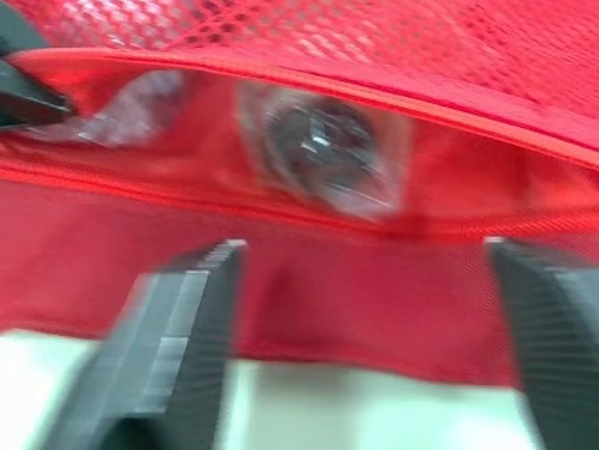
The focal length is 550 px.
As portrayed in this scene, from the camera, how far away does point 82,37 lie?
0.128 meters

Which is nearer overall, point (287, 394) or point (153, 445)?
point (153, 445)

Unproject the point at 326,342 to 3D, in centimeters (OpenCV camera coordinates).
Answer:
(0.7, 3.0, 14.2)

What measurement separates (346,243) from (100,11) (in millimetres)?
82

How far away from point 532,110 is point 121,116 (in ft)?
0.315

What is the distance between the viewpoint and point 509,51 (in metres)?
0.130

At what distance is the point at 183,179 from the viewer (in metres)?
0.143

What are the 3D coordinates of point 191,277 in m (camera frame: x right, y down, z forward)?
(-0.015, 0.007, 0.077)

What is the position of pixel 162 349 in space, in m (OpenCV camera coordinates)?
(-0.016, 0.015, 0.066)

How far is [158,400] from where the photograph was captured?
0.060 meters

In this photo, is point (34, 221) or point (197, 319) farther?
point (34, 221)

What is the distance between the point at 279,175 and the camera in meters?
0.139

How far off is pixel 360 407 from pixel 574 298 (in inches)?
3.07

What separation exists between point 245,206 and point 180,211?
0.017m

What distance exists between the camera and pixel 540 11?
0.460 ft

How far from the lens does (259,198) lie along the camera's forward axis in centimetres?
14.3

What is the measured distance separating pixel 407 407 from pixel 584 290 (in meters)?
0.075

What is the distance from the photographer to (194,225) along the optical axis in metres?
0.144

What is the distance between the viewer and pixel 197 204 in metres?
0.144

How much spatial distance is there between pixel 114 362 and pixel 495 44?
4.43 inches
